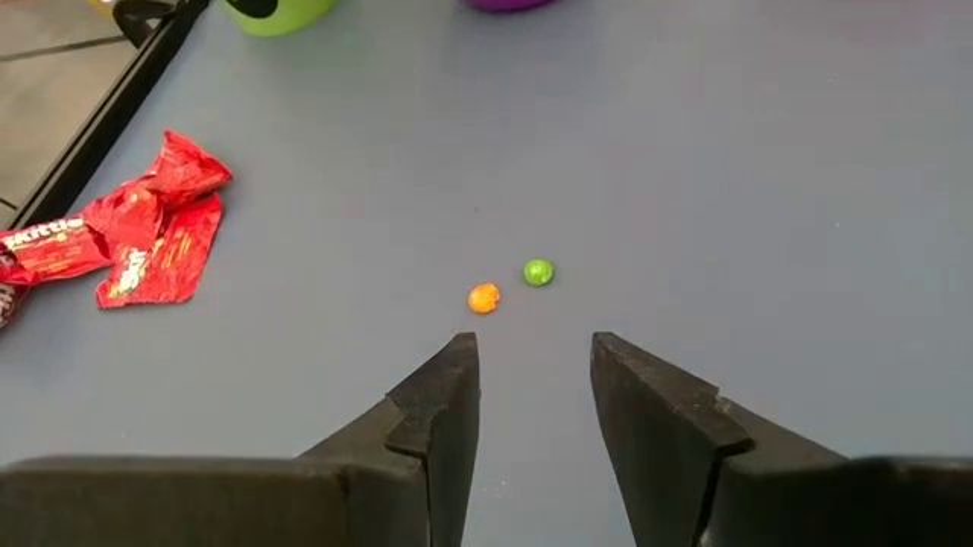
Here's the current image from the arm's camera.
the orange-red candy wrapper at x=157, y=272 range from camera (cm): 31.5
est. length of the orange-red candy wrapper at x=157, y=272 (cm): 8.1
